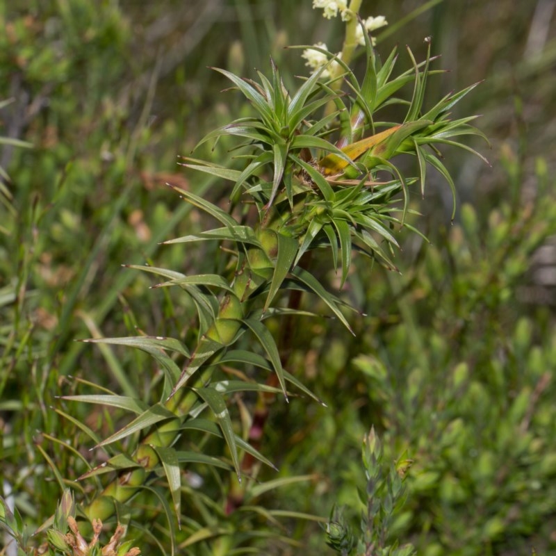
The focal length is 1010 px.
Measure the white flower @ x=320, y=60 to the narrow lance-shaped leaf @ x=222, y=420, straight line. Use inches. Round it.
6

